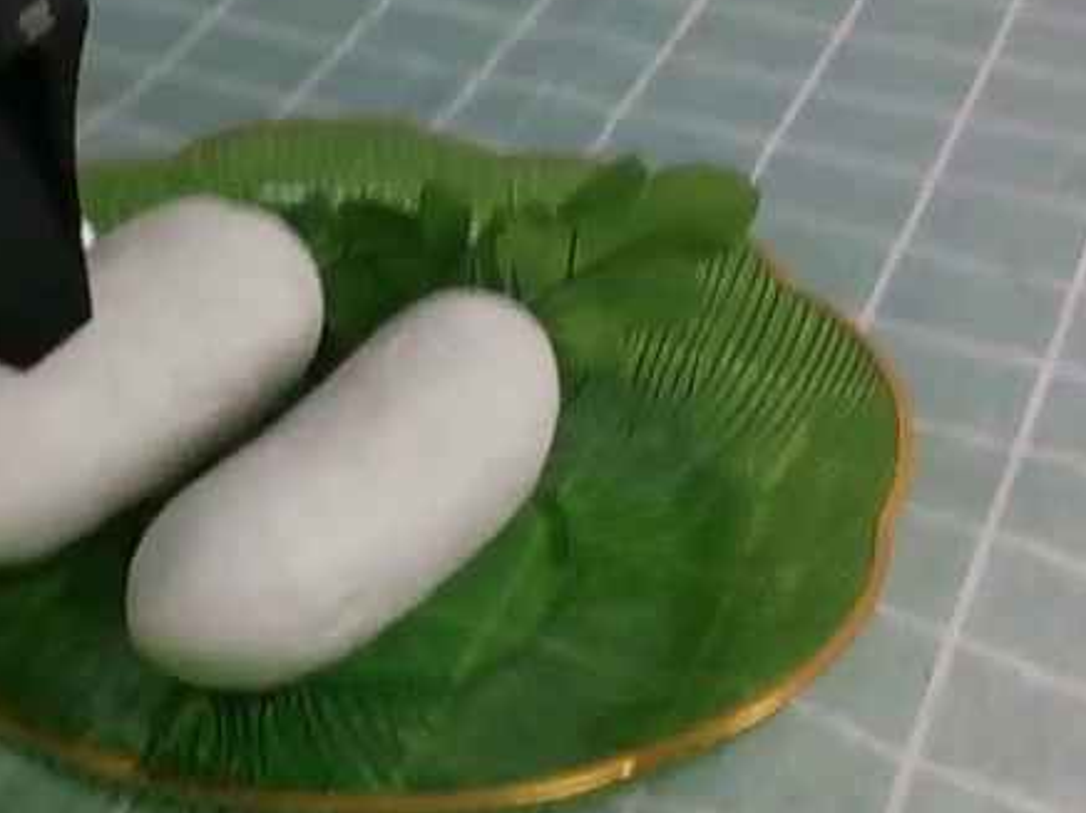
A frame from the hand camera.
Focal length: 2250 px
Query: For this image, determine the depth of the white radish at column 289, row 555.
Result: Estimated at 47.1 centimetres.
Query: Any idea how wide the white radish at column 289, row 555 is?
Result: Around 5.1 centimetres, I'd say.
